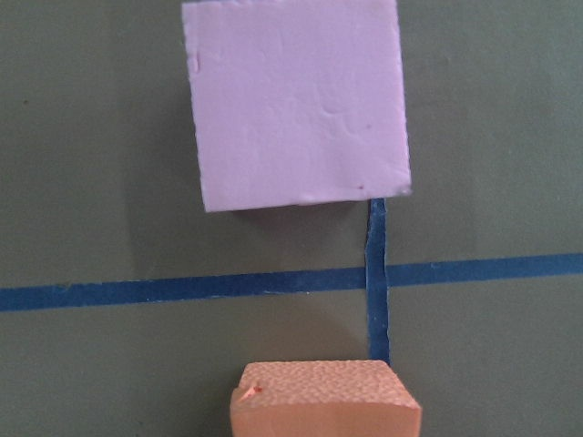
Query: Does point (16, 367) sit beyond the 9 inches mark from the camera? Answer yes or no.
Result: No
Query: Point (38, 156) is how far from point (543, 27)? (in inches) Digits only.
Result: 8.9
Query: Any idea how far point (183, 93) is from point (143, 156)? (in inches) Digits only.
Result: 1.2
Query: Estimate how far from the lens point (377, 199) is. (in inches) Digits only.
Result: 7.4
